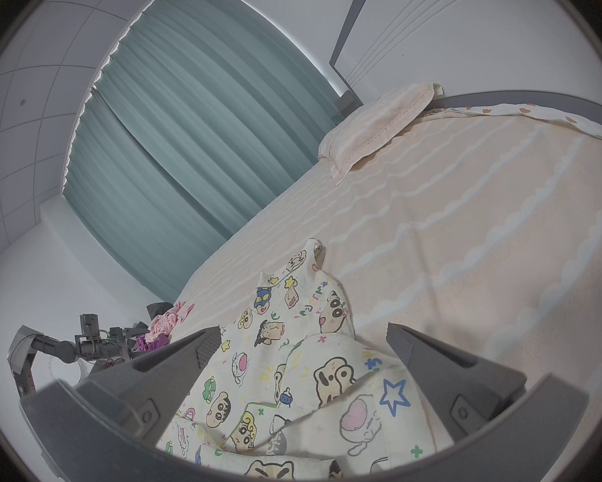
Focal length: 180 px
Input: Find the distance between pixel x=242, y=355 and the camera.
A: 10.9 centimetres
B: 23.8 centimetres
C: 16.1 centimetres
D: 35.2 centimetres
Output: B
Input: Find the distance between pixel x=317, y=274 and the camera.
A: 117.2 centimetres
B: 252.3 centimetres
C: 25.3 centimetres
D: 54.4 centimetres
Output: C
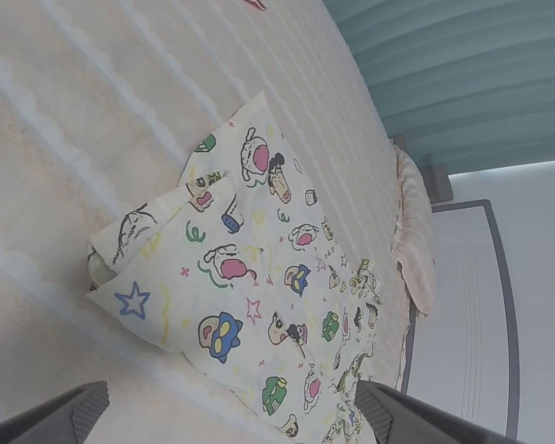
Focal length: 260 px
Input: Find the distance between pixel x=393, y=268 and the camera.
A: 301.6 centimetres
B: 84.1 centimetres
C: 159.3 centimetres
Output: B
Input: Find the distance between pixel x=368, y=347 and the camera.
A: 84.5 centimetres
B: 21.2 centimetres
C: 53.3 centimetres
D: 33.6 centimetres
Output: C
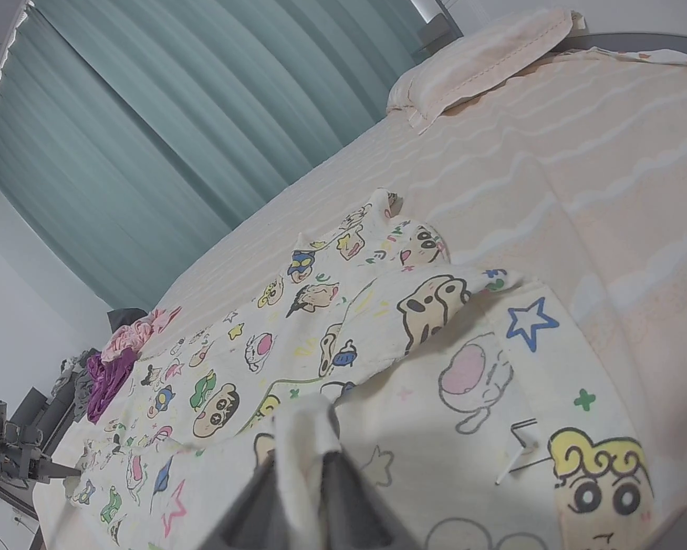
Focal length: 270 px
Input: Find the distance between pixel x=199, y=118 and the camera.
A: 1232.1 centimetres
B: 130.1 centimetres
C: 275.2 centimetres
D: 582.3 centimetres
Output: B
Input: Find the distance between pixel x=206, y=165 and the camera.
A: 145.0 centimetres
B: 339.4 centimetres
C: 519.2 centimetres
D: 221.8 centimetres
Output: A
